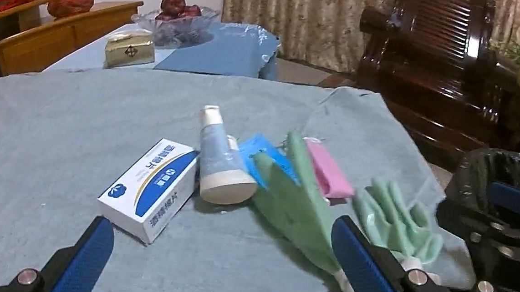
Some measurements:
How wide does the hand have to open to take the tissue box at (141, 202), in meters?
Maybe 0.061 m.
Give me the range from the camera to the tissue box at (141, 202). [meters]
Estimated at 0.226 m.
